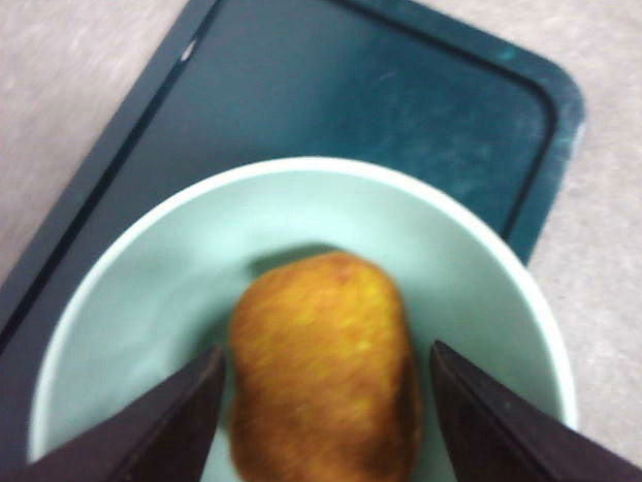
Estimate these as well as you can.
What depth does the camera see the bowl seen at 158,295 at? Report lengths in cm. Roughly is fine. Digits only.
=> 14
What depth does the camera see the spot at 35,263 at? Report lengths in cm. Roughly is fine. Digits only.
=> 18
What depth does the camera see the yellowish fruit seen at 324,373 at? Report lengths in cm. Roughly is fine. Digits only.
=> 12
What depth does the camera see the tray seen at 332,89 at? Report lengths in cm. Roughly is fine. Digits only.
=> 19
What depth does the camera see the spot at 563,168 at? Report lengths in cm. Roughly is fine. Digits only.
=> 18
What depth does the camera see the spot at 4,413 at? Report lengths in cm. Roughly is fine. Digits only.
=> 16
